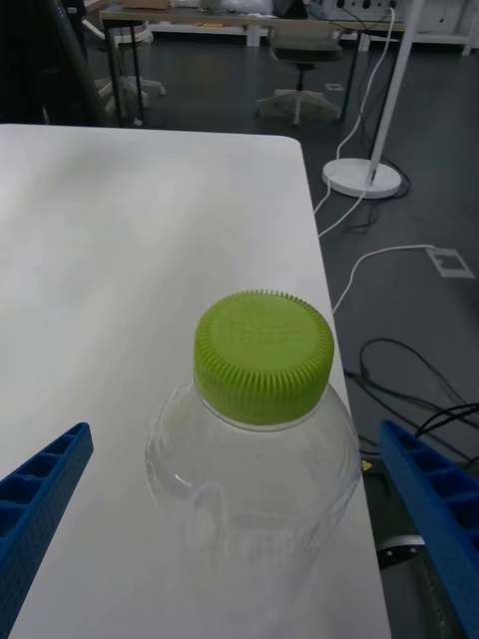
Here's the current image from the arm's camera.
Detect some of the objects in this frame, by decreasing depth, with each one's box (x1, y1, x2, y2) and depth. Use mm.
gray office chair: [255, 33, 342, 126]; 2683 mm
white lamp stand: [322, 0, 424, 199]; 2219 mm
cardboard box: [123, 0, 169, 10]; 2104 mm
wooden desk: [100, 3, 404, 126]; 1981 mm
black cable: [345, 203, 379, 235]; 1910 mm
black cable: [359, 337, 465, 403]; 1286 mm
black cable: [345, 371, 470, 461]; 1256 mm
black cable: [344, 369, 442, 412]; 1182 mm

